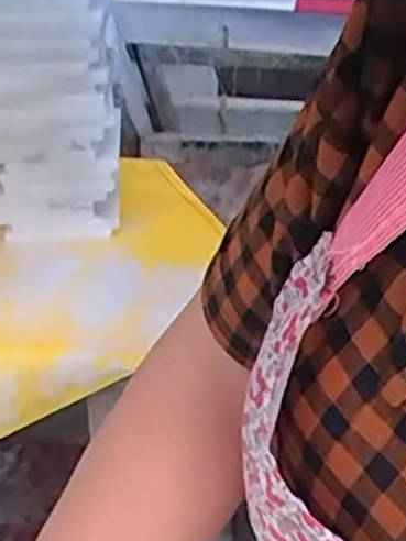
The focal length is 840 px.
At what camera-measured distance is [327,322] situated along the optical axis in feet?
0.85

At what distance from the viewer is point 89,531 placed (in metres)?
0.35

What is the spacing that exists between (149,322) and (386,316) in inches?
17.82

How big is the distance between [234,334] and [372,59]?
125 mm

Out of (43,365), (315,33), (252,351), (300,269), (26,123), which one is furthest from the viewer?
(315,33)

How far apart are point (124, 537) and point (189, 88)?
1.45 metres

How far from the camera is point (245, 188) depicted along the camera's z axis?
85.7cm

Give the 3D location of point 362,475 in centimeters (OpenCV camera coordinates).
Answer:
(4.6, 6.0, 24.6)

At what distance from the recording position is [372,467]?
24.4 centimetres

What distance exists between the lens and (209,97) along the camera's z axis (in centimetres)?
173.1

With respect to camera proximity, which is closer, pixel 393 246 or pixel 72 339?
pixel 393 246

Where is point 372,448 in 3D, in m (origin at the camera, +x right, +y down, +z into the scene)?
(0.048, 0.051, 0.243)

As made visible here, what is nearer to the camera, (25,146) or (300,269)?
(300,269)

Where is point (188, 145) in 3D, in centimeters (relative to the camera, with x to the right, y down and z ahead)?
(-2.4, -20.0, 135.4)

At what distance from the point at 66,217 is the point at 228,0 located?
698 millimetres

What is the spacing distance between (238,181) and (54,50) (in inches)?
10.03

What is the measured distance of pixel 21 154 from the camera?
0.73 metres

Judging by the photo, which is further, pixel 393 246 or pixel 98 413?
pixel 98 413

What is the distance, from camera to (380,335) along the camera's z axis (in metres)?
0.24

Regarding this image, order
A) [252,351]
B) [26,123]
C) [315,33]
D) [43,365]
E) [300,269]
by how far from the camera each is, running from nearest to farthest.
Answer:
[300,269] < [252,351] < [43,365] < [26,123] < [315,33]

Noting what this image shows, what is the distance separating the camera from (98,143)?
2.411 feet

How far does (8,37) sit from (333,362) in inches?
20.29

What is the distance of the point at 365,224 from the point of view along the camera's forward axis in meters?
0.24
